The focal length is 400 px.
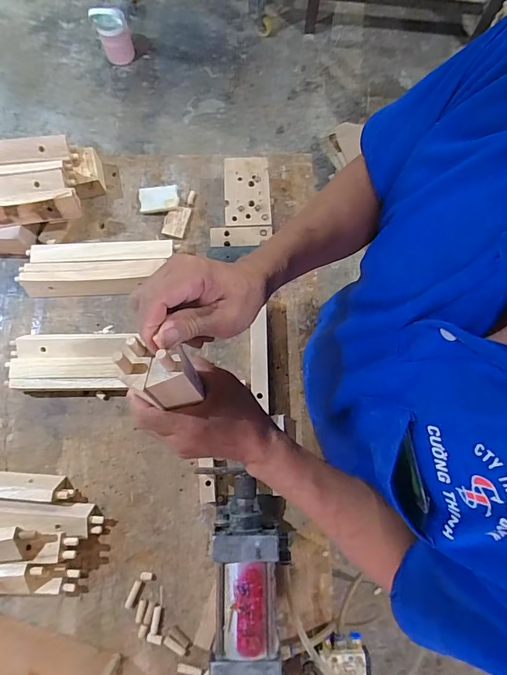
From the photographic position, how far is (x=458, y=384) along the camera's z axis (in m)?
0.260

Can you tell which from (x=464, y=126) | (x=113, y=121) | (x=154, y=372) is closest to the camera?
(x=464, y=126)

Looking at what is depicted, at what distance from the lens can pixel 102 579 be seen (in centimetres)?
63.5

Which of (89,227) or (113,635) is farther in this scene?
(89,227)

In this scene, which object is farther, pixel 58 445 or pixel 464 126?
pixel 58 445

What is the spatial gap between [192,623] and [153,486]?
8.24 inches

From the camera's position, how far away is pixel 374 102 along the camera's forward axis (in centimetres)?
180.7

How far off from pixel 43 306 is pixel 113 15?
1535 mm

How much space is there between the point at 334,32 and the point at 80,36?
1162 mm

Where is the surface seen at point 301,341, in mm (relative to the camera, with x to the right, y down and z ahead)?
(85, 8, 722)

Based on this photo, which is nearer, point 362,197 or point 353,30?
point 362,197

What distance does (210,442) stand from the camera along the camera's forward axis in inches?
15.20

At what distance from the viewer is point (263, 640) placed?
1.736ft

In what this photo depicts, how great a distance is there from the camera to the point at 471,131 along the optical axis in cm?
27.0

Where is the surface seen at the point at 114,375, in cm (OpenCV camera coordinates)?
(-23.0, 6.3, 66.9)

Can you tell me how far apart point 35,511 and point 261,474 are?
42.6cm

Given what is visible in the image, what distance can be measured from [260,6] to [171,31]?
1.428 ft

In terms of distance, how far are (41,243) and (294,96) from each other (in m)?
1.512

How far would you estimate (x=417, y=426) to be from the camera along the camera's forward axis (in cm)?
30.0

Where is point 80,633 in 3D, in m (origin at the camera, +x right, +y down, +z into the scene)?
(-0.260, 0.445, 0.608)

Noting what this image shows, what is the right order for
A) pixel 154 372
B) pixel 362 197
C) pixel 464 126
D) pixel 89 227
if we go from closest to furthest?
pixel 464 126 → pixel 154 372 → pixel 362 197 → pixel 89 227

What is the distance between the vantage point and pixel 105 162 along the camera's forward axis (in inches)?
31.40

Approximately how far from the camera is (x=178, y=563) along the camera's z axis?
2.090 feet
